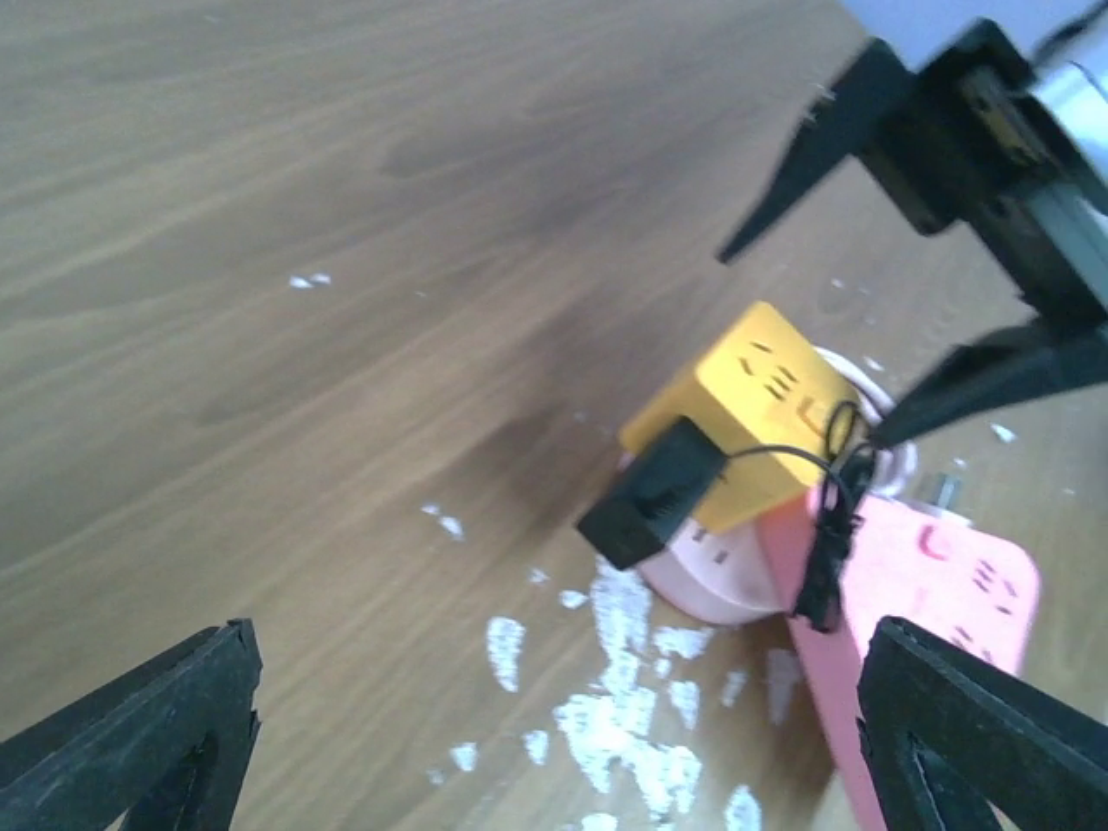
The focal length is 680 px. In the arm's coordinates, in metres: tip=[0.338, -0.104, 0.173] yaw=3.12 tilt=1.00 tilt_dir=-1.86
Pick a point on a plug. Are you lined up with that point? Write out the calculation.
Plug: pixel (657, 494)
Going straight down, the gripper lands at: (374, 741)
Error right in the image ≈ 0.075 m
Error up in the image ≈ 0.073 m
Image right, in the arm's axes = (cos(yaw), sin(yaw)) = (cos(3.12), sin(3.12)) = (-1.000, 0.022)
Image up, in the arm's axes = (-sin(yaw), cos(yaw)) = (-0.022, -1.000)
Move = error right × image right + error up × image up = 0.075 × (-1.000, 0.022) + 0.073 × (-0.022, -1.000) = (-0.077, -0.071) m
Goal = tip + move = (0.338, -0.104) + (-0.077, -0.071) = (0.261, -0.175) m
Length of the move = √((-0.077)² + (-0.071)²) = 0.105 m
Lined up (within 0.02 m)? 0.105 ≥ 0.02, so no
